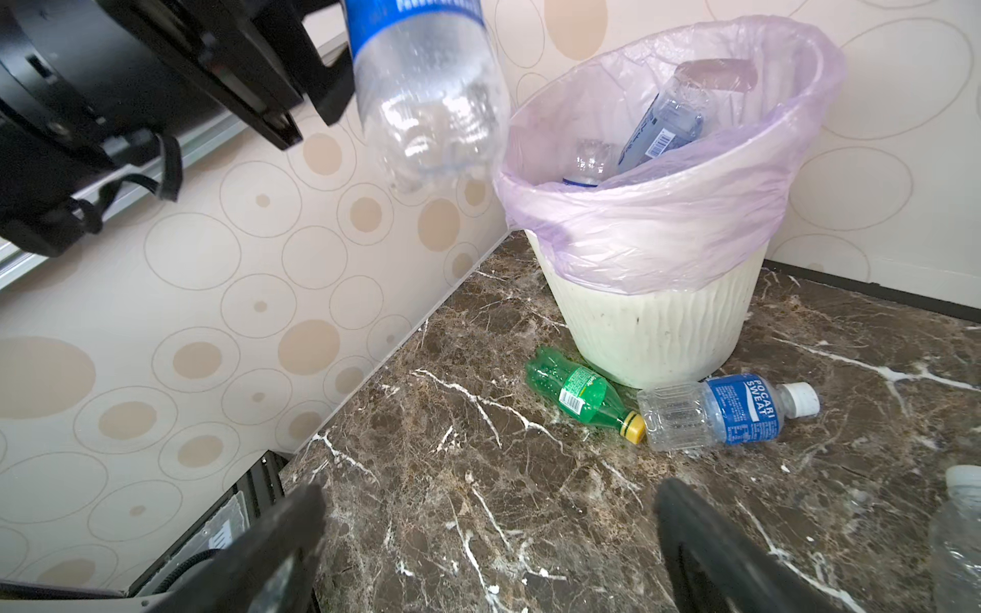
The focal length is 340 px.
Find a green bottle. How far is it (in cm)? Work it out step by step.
Pixel: (584, 394)
Edges: (573, 418), (601, 375)
Span in pixels = √((601 - 573)² + (418 - 375)²) = 51 px
Physical span ≈ 5.9 cm
Distance from the camera = focal length × physical span / span in pixels = 340 × 5.9 / 51 = 39.3 cm
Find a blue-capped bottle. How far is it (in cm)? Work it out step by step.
Pixel: (434, 103)
Edges: (356, 98), (503, 79)
Span in pixels = √((503 - 356)² + (98 - 79)²) = 148 px
Physical span ≈ 5.6 cm
Distance from the camera = focal length × physical span / span in pixels = 340 × 5.6 / 148 = 12.9 cm
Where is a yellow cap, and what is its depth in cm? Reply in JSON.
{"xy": [635, 428], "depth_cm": 38.3}
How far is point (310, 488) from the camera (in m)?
0.09
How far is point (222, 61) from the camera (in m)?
0.12
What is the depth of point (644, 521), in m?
0.36
